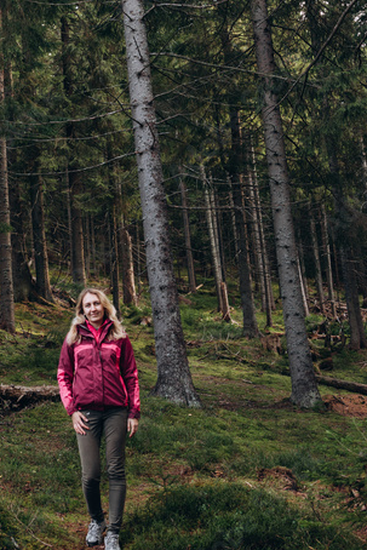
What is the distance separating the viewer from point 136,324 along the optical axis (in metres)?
26.5

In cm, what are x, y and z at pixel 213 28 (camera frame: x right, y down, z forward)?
(102, -785, 1816)

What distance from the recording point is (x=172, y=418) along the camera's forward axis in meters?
10.3

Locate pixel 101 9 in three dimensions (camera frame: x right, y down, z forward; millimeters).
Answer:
(-2140, -7079, 14751)

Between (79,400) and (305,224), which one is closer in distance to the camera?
(79,400)

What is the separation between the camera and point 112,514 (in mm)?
5392

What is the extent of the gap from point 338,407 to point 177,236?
31783 mm

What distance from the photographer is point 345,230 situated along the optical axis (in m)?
19.3

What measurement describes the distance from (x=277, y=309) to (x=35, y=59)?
25707 mm

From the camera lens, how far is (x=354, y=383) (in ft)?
55.7

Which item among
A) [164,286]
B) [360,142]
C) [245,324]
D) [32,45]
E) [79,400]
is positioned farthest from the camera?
[245,324]

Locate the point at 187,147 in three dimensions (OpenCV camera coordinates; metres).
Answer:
(0.13, -4.40, 20.09)

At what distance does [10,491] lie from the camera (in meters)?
6.51

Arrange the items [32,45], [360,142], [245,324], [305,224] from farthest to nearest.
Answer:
[305,224]
[245,324]
[360,142]
[32,45]

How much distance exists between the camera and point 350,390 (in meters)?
16.8

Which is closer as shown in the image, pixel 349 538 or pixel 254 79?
pixel 349 538

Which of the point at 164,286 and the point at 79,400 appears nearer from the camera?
the point at 79,400

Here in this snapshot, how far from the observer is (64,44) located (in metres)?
22.3

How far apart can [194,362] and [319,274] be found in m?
14.4

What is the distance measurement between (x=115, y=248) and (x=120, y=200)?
2114 mm

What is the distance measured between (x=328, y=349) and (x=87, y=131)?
12.3m

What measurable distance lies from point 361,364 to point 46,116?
13.6 meters

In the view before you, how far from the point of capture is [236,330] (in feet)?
88.3
